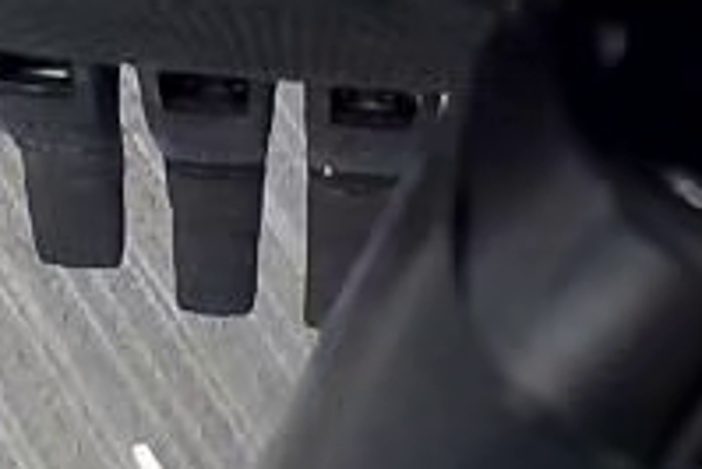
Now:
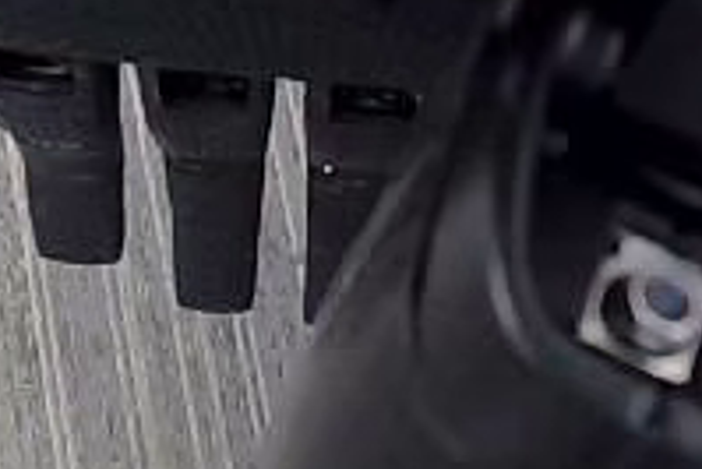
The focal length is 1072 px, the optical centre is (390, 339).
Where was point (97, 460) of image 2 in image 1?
[25, 393]
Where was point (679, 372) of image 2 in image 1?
moved
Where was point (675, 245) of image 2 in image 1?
moved
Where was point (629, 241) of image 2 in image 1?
moved
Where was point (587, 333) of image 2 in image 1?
moved
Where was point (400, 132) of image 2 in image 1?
on the gripper
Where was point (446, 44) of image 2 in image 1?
on the gripper
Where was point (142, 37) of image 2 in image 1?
on the gripper
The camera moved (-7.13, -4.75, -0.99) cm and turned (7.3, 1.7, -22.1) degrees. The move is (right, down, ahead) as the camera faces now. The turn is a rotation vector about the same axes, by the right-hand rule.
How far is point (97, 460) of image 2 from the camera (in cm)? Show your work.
In image 1: (25, 393)
Lens distortion: small
Without the rotation = (25, 393) rotated by (-7.3, -1.7, 22.1) degrees = (-32, 378)
Parallax in x = -32 - 97 = -129 px
Pixels from centre = -32 - 390 = -422 px
Depth = (focal length * move right - pixels from centre * move ahead) / parallax = (1072 * (-7.13) - (-422) * (-0.99)) / (-129) = (-7643.36 - 417.78) / (-129) = -8061.14 / (-129) = 62.5 cm
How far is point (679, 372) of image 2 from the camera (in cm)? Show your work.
In image 1: it moved, so can't triangulate
Depth ~ 5.7 cm
